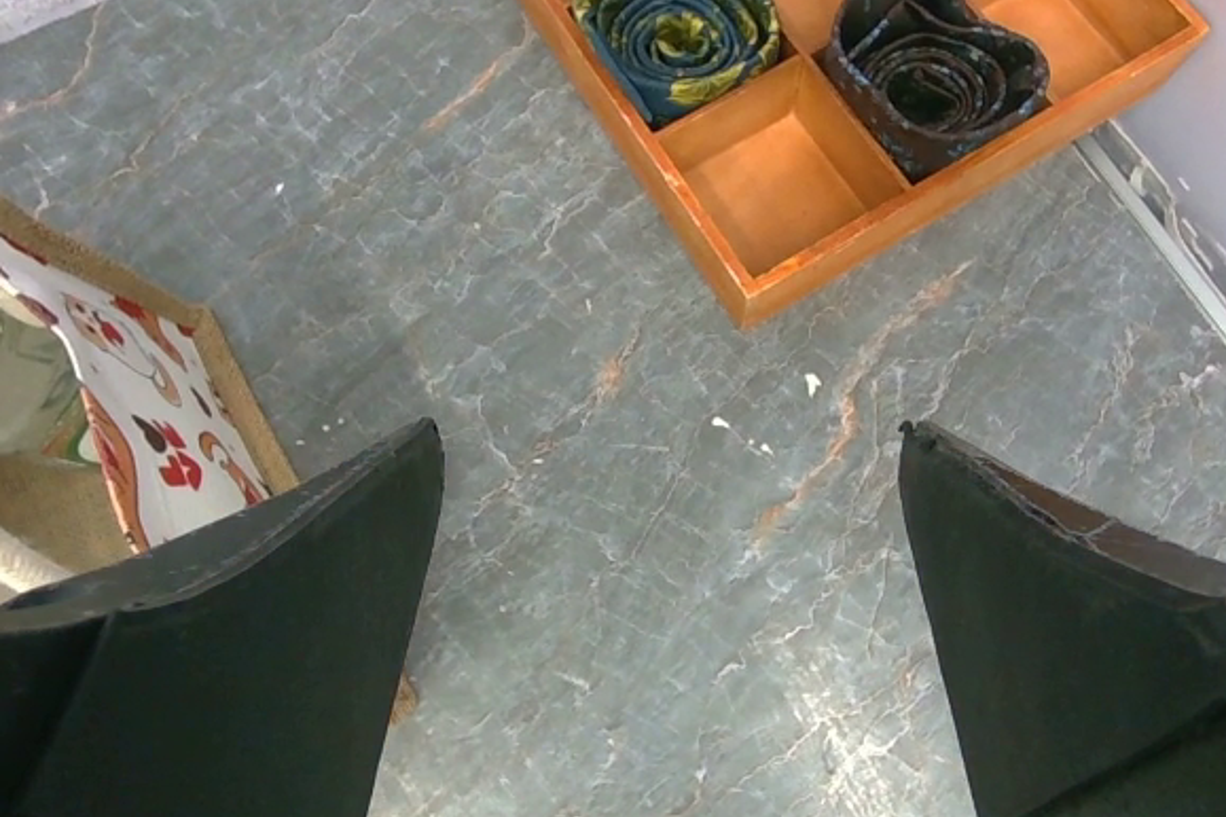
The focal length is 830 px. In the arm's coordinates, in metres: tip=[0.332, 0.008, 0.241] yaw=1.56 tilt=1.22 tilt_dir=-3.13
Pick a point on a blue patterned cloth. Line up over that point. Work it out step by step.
Blue patterned cloth: at (680, 17)
Where the gripper would land: (694, 565)
Offset right in the picture ≈ -0.004 m
Offset up in the picture ≈ 0.255 m
Picture right, in the arm's axes = (cos(yaw), sin(yaw)) = (cos(1.56), sin(1.56)) = (0.011, 1.000)
Picture up, in the arm's axes = (-sin(yaw), cos(yaw)) = (-1.000, 0.011)
Move = offset right · picture right + offset up · picture up = -0.004 · (0.011, 1.000) + 0.255 · (-1.000, 0.011) = (-0.255, -0.001) m
New position = tip + move = (0.332, 0.008) + (-0.255, -0.001) = (0.077, 0.007) m
Distance to move = √((-0.255)² + (-0.001)²) = 0.255 m
Lined up before the move (within 0.02 m)? 0.255 ≥ 0.02, so no
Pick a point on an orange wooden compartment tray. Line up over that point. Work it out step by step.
Orange wooden compartment tray: at (769, 180)
Where the gripper would land: (694, 565)
Offset right in the picture ≈ 0.039 m
Offset up in the picture ≈ 0.187 m
Picture right, in the arm's axes = (cos(yaw), sin(yaw)) = (cos(1.56), sin(1.56)) = (0.011, 1.000)
Picture up, in the arm's axes = (-sin(yaw), cos(yaw)) = (-1.000, 0.011)
Move = offset right · picture right + offset up · picture up = 0.039 · (0.011, 1.000) + 0.187 · (-1.000, 0.011) = (-0.187, 0.041) m
New position = tip + move = (0.332, 0.008) + (-0.187, 0.041) = (0.145, 0.049) m
Distance to move = √((-0.187)² + 0.041²) = 0.191 m
Lined up before the move (within 0.02 m)? 0.191 ≥ 0.02, so no
